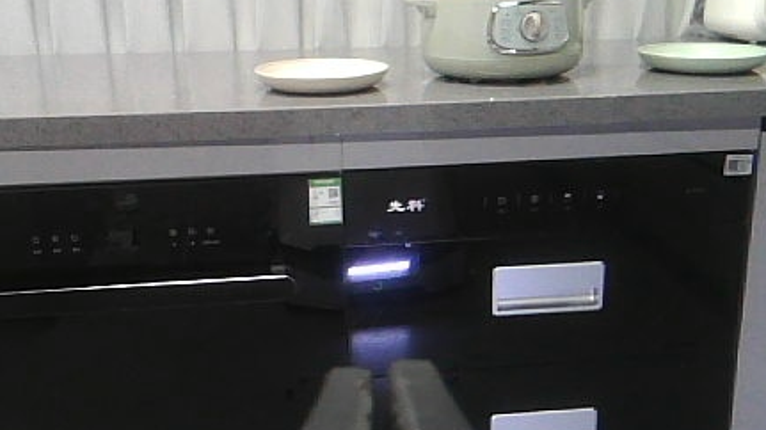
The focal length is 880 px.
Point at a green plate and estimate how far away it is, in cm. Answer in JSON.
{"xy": [702, 55], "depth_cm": 140.8}
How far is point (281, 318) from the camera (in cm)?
121.4
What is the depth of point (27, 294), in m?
1.14
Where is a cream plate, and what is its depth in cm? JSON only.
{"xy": [320, 75], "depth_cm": 130.2}
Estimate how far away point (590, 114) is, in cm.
117.4
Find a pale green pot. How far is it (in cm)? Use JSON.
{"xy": [503, 34], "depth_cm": 122.0}
